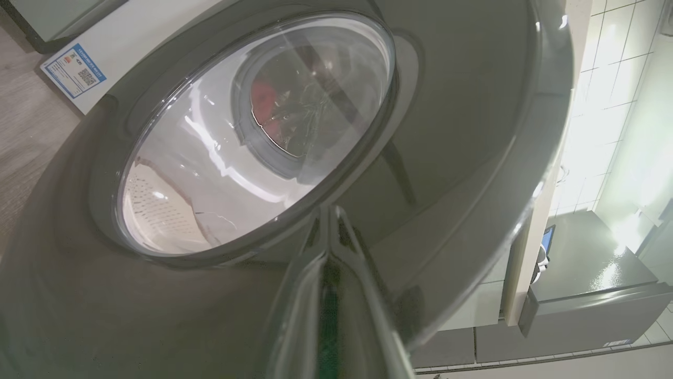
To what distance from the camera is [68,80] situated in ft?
1.546

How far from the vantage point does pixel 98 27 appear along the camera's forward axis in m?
0.405

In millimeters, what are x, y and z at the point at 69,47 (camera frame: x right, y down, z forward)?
(-467, -235, 430)

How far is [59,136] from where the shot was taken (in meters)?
0.492

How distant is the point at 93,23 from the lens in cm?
40.3

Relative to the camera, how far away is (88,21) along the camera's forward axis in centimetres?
40.2

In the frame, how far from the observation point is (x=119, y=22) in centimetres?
40.0

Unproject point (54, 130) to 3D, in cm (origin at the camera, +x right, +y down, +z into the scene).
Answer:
(-55.3, -9.8, 48.7)

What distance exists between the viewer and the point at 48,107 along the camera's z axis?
48.7cm

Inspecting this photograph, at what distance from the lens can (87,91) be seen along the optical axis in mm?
484

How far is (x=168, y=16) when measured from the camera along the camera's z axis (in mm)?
389
